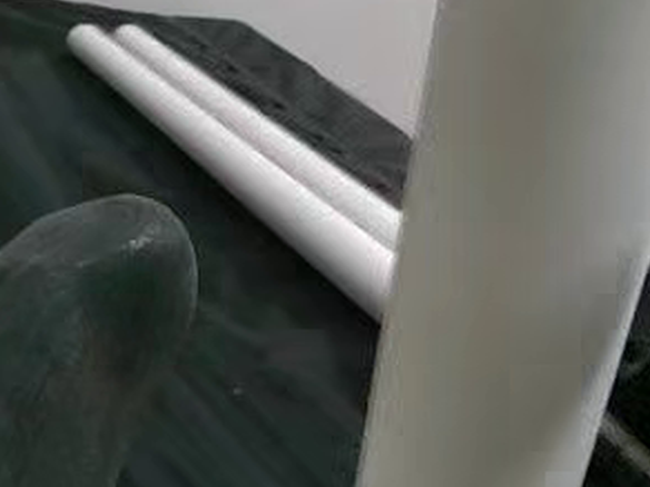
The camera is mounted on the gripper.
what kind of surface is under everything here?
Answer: it's a dark, greenish-black surface that looks like a cloth or sheet.
What is the distance between the point at pixel (570, 165) and pixel (519, 361), measured point to point? Give it in cm.
Answer: 2 cm.
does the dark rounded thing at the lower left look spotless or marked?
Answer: it looks marked, with faint pale scuffs and smudges on it.
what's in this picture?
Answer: two long white rods or tubes lie side by side on a dark surface, with a big pale upright shape in front on the right and a dark rounded object at the lower left.
Please tell me the depth of pixel (459, 118) as seen from the camera. Give it in cm.
Answer: 9 cm.
Estimate depth: the point at pixel (570, 165). Give it in cm.
Answer: 9 cm.
